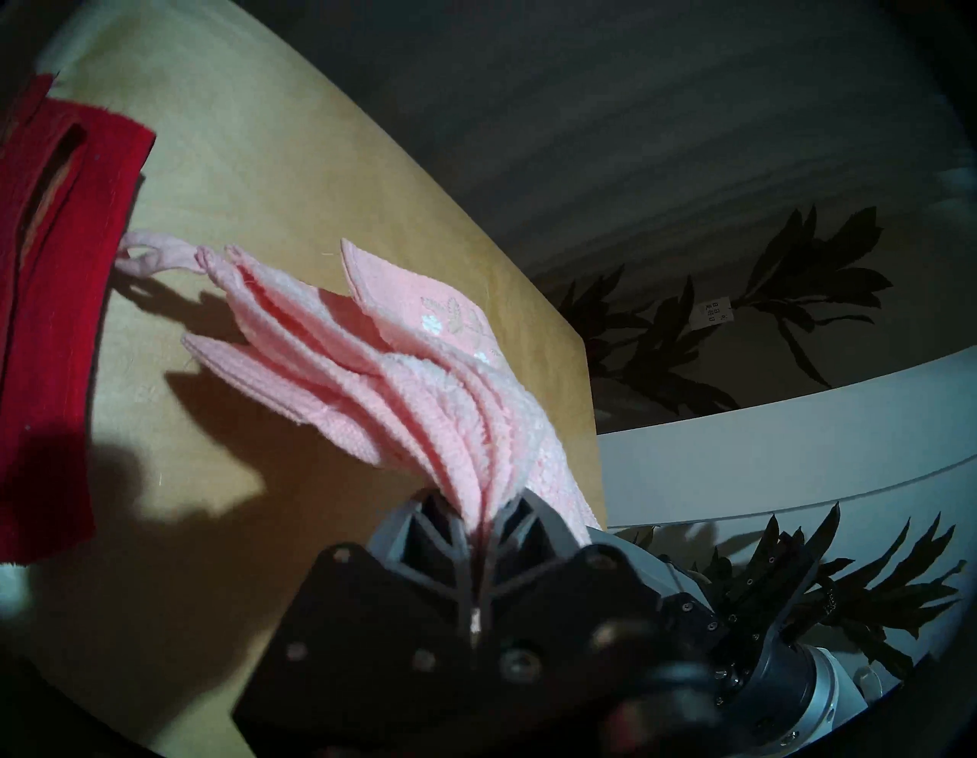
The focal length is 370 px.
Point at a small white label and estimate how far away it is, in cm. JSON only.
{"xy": [714, 311], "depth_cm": 105.5}
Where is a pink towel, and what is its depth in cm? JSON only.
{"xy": [398, 369], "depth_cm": 12.1}
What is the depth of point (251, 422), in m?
0.174
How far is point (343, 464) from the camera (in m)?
0.213
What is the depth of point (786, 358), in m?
1.000
